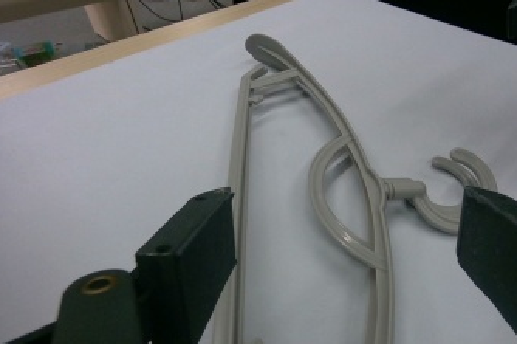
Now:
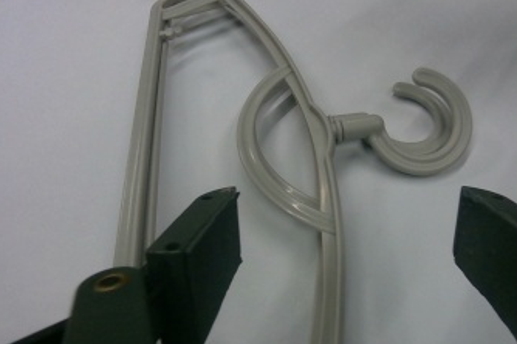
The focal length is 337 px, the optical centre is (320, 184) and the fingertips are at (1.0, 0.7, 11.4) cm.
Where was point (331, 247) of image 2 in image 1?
[383, 280]
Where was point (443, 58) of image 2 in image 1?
[475, 140]
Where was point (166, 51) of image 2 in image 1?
[251, 112]
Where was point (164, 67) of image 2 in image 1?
[250, 124]
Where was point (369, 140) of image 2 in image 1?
[413, 201]
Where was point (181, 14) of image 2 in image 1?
[264, 85]
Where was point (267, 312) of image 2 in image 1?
[325, 330]
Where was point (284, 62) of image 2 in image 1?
[346, 131]
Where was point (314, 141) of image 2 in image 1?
[370, 196]
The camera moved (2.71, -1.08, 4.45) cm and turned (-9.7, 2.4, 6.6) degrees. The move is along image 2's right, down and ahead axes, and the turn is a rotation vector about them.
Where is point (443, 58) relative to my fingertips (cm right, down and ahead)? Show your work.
Match in image 1: (475, 140)
Lens distortion: small
With the camera's turn undone = (475, 140) rotated by (9.7, -2.4, -6.6) degrees = (455, 64)
Shift in x = 455 - 443 = 12 px
Pixels from centre = 455 - 320 = 135 px
Depth = (focal length × move right - pixels from centre × move ahead) / shift = (337 × 2.71 - 135 × 4.45) / 12 = (913.27 - 600.75) / 12 = 312.52 / 12 = 26.0 cm
Right of the camera = (x - centre x) × depth / focal length = (443 - 320) × 26.0 / 337 = 9.5 cm
Down from the camera = (y - centre y) × depth / focal length = (58 - 184) × 26.0 / 337 = -9.7 cm
Offset = (right, down, depth) - fingertips = (9.5, -9.7, 26.0) - (1.0, 0.7, 11.4) = (8.5, -10.4, 14.6) cm
Between the fingers? no
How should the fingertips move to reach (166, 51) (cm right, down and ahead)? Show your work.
Match in image 1: (251, 112)
Lens distortion: small
With the camera's turn undone = (251, 112) rotated by (9.7, -2.4, -6.6) degrees = (220, 59)
Shift in x = 220 - 166 = 54 px
Pixels from centre = 220 - 320 = -100 px
Depth = (focal length × move right - pixels from centre × move ahead) / shift = (337 × 2.71 - (-100) × 4.45) / 54 = (913.27 - (-445)) / 54 = 1358.27 / 54 = 25.2 cm
Right of the camera = (x - centre x) × depth / focal length = (166 - 320) × 25.2 / 337 = -11.5 cm
Down from the camera = (y - centre y) × depth / focal length = (51 - 184) × 25.2 / 337 = -9.9 cm
Offset = (right, down, depth) - fingertips = (-11.5, -9.9, 25.2) - (1.0, 0.7, 11.4) = (-12.5, -10.6, 13.8) cm
Between the fingers? no
